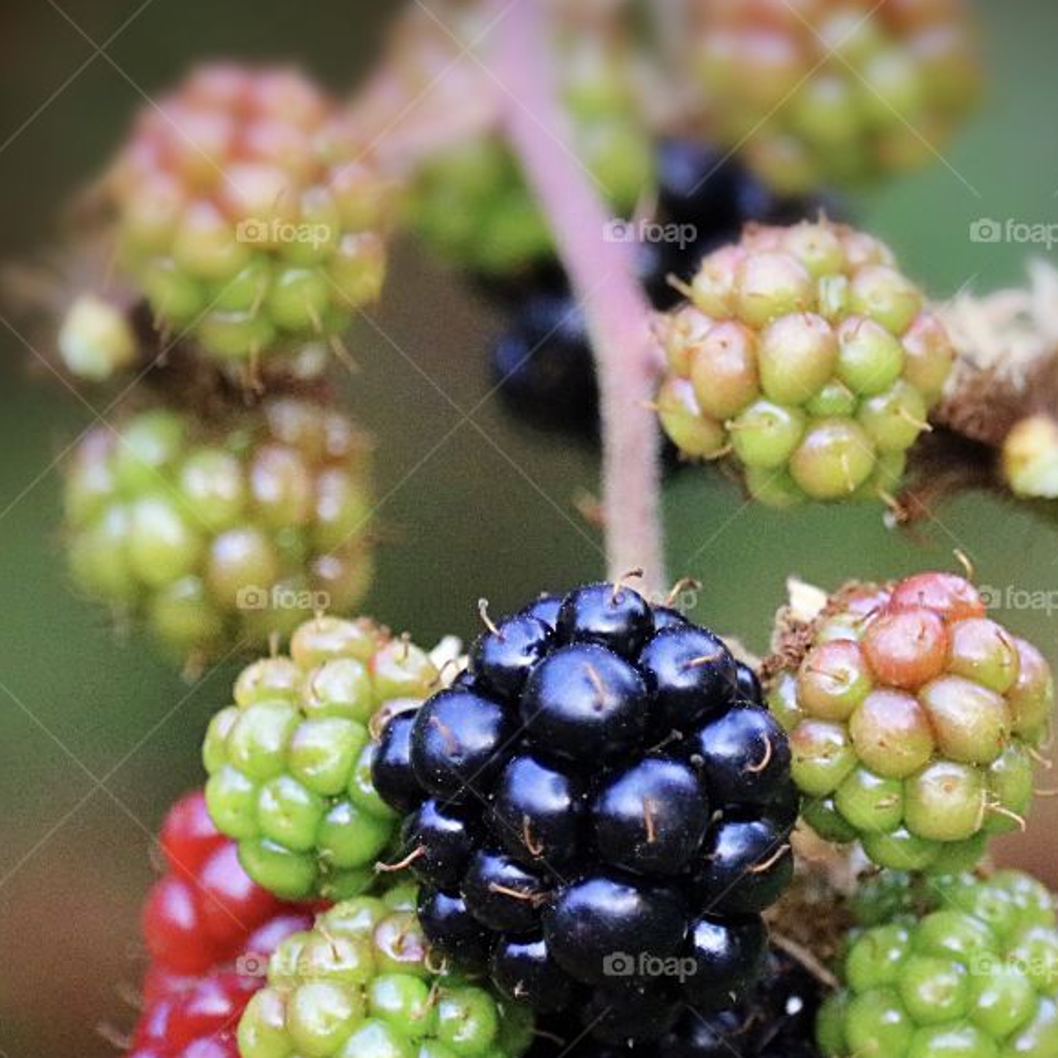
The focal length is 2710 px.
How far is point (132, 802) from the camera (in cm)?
14.7
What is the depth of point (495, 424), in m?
0.150
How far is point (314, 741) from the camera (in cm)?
12.0
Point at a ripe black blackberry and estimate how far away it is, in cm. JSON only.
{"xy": [598, 813], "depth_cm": 11.3}
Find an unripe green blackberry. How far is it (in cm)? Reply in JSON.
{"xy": [220, 521], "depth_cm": 13.7}
